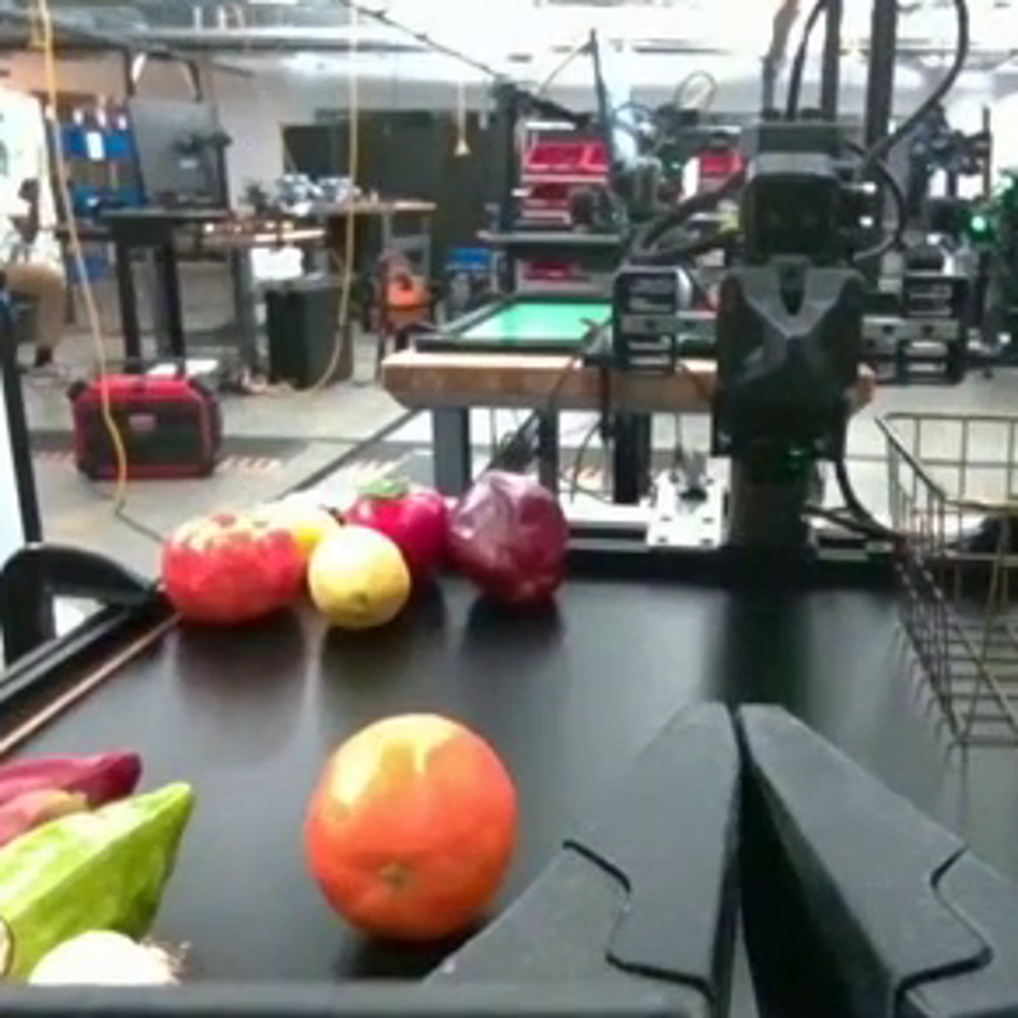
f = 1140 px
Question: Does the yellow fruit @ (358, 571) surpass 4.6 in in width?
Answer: no

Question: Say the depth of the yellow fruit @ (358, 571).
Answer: approx. 25.6 in

